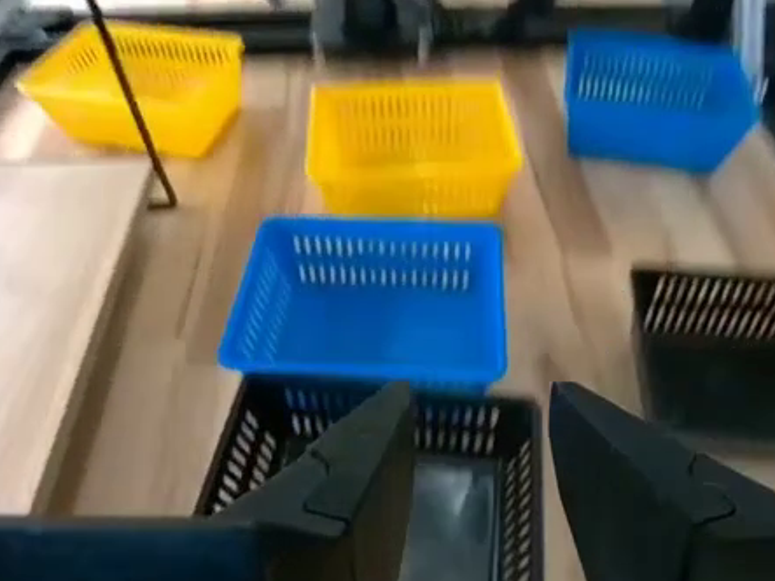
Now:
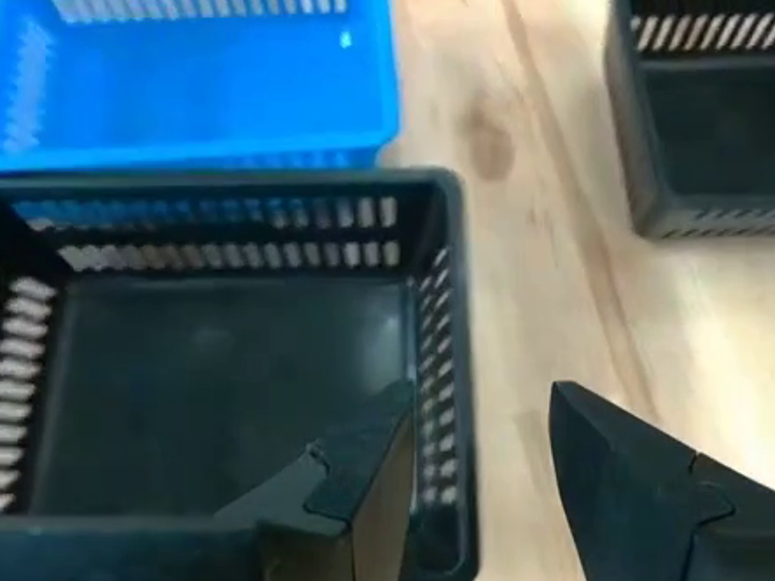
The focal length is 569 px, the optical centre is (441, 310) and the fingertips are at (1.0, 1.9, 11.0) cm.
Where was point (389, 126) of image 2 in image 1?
[499, 370]
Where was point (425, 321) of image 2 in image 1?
[510, 488]
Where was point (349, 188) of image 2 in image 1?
[471, 402]
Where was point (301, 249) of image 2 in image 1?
[435, 435]
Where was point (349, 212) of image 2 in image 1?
[470, 415]
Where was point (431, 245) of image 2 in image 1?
[517, 440]
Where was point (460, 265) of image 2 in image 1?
[538, 452]
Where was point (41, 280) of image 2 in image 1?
[272, 436]
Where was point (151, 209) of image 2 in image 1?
[354, 401]
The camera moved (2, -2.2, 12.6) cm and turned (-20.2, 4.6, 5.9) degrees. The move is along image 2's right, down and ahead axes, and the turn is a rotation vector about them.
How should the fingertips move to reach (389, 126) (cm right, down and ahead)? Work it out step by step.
In image 1: (499, 370)
Lens distortion: small
Corrected for the turn = (499, 370) rotated by (20.2, -4.6, -5.9) degrees = (449, 163)
Parallax in x = 449 − 389 = 60 px
Pixels from centre = 449 − 441 = 8 px
Depth = (focal length × move right − pixels from centre × move ahead) / parallax = (569 × 2 − 8 × 12.6) / 60 = (1138 − 100.8) / 60 = 1037.2 / 60 = 17.3 cm
Right of the camera = (x − centre x) × depth / focal length = (389 − 441) × 17.3 / 569 = -1.6 cm
Down from the camera = (y − centre y) × depth / focal length = (126 − 310) × 17.3 / 569 = -5.6 cm
From the fingertips = (right, down, depth) − fingertips = (-1.6, -5.6, 17.3) − (1.0, 1.9, 11.0) = (-2.6, -7.5, 6.3) cm
Would closing now pinch that exact spot? no
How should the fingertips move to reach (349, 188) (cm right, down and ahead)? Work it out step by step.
In image 1: (471, 402)
Lens distortion: small
Corrected for the turn = (471, 402) rotated by (20.2, -4.6, -5.9) degrees = (424, 198)
Parallax in x = 424 − 349 = 75 px
Pixels from centre = 424 − 441 = -17 px
Depth = (focal length × move right − pixels from centre × move ahead) / parallax = (569 × 2 − (-17) × 12.6) / 75 = (1138 − (-214.2)) / 75 = 1352.2 / 75 = 18.0 cm
Right of the camera = (x − centre x) × depth / focal length = (349 − 441) × 18.0 / 569 = -2.9 cm
Down from the camera = (y − centre y) × depth / focal length = (188 − 310) × 18.0 / 569 = -3.9 cm
From the fingertips = (right, down, depth) − fingertips = (-2.9, -3.9, 18.0) − (1.0, 1.9, 11.0) = (-3.9, -5.8, 7.0) cm
Would closing now pinch that exact spot? no
